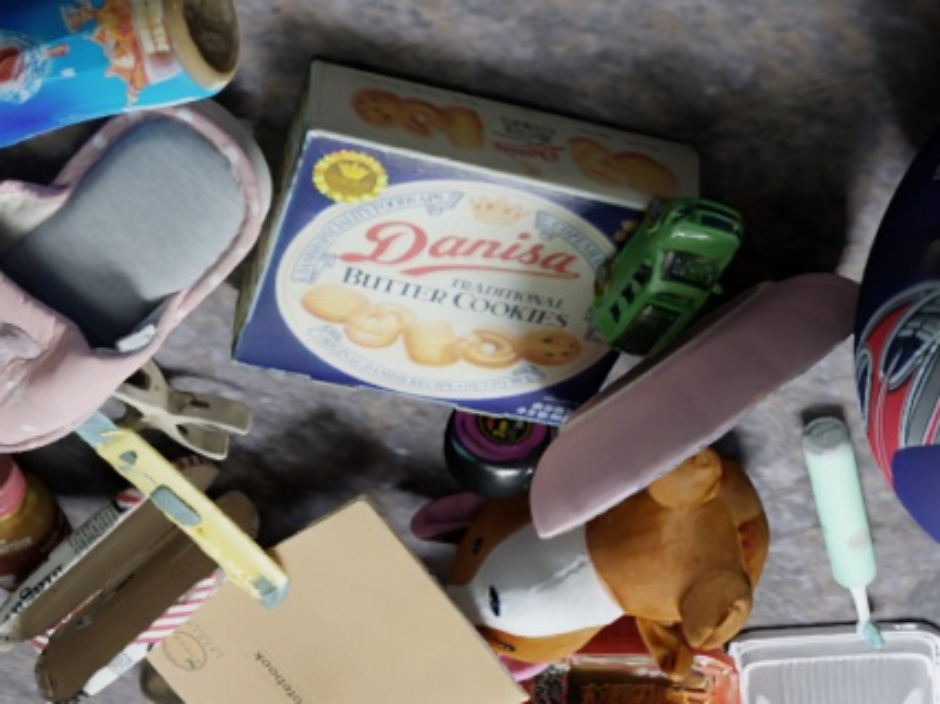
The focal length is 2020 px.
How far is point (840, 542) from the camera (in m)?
1.143
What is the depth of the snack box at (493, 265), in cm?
94.9
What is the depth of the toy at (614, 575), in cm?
110.8
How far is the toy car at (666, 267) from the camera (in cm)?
89.2
